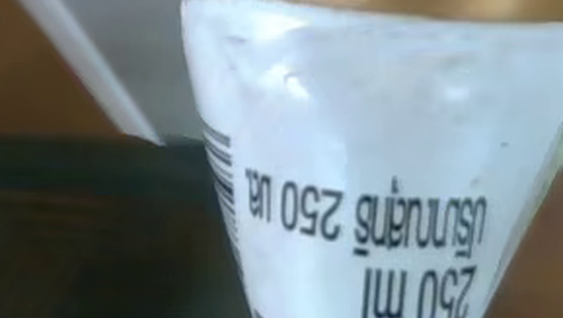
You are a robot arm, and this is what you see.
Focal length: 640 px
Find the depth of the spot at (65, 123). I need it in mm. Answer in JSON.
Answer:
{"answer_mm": 719}
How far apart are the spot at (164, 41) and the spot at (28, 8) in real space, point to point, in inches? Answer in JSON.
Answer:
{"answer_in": 5.5}
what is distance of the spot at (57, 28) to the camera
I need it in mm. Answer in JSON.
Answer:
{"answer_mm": 689}
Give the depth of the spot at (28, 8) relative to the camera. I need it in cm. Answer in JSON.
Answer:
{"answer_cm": 66.5}
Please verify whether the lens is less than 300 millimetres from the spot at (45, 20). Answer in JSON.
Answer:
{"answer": false}
